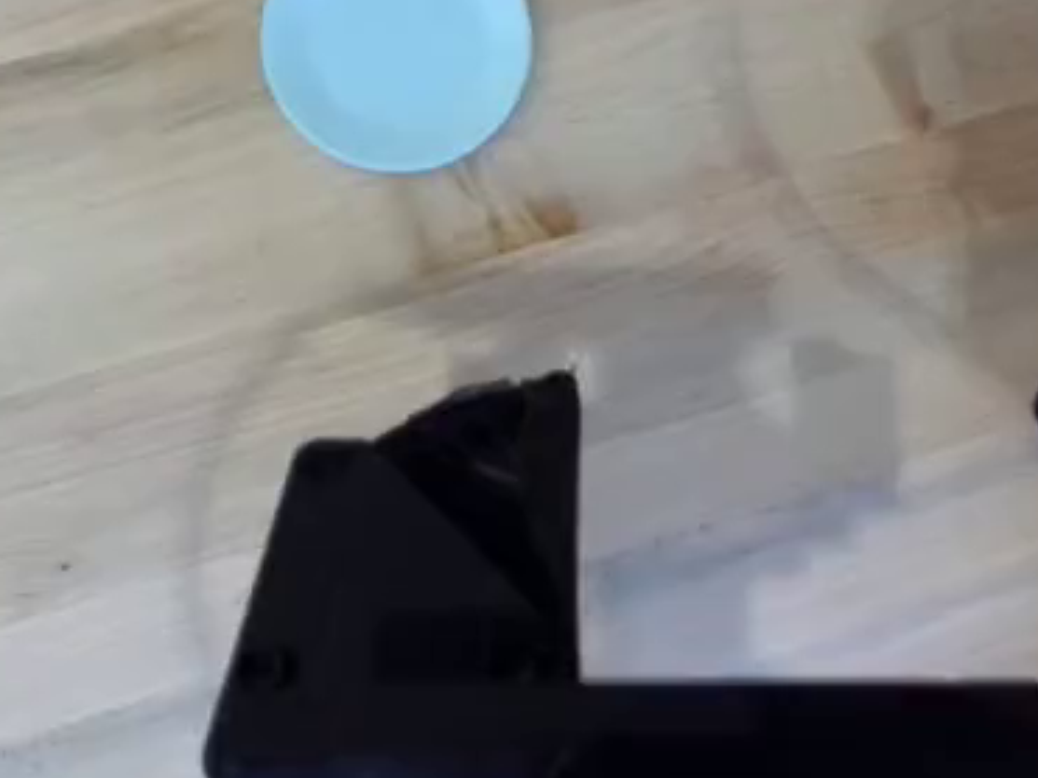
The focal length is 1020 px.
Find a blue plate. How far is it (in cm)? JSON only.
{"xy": [395, 40], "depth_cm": 44.0}
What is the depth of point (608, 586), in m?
0.44
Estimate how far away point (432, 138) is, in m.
0.44
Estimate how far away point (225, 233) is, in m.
0.44
